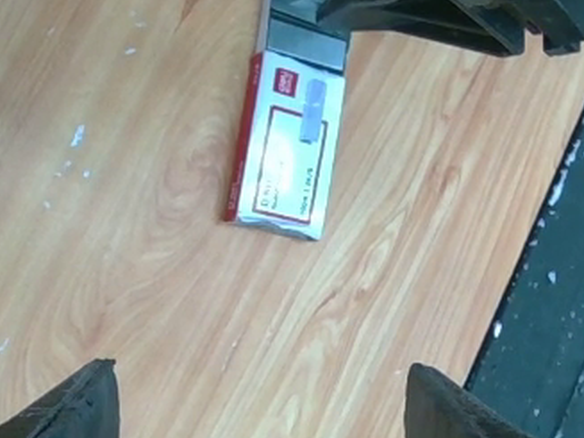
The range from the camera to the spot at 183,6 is 0.30 m.
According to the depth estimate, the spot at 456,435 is 0.11 m from the camera.
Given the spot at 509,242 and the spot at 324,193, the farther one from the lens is the spot at 509,242.
